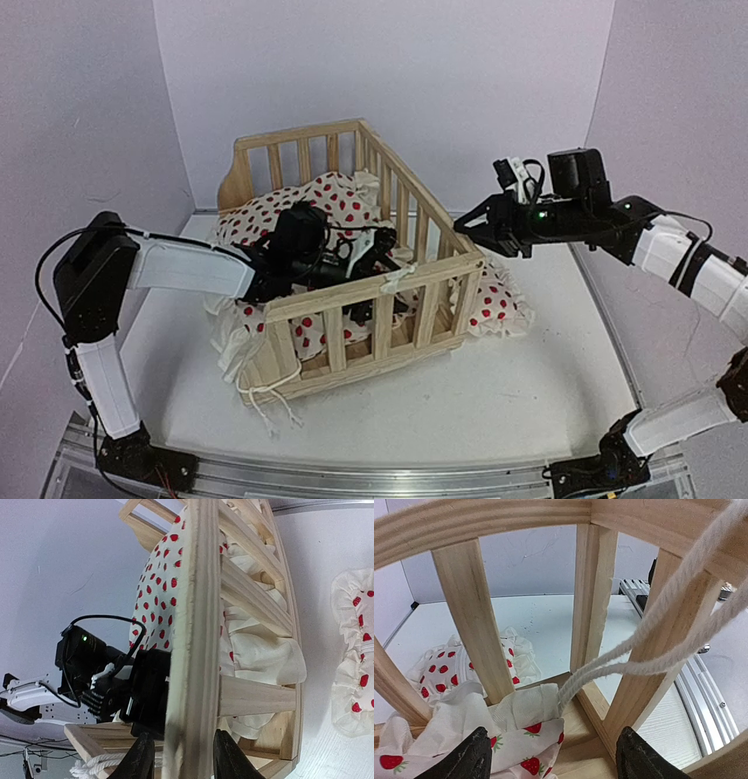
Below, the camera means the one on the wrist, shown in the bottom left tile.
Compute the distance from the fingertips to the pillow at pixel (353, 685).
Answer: Roughly 264 millimetres
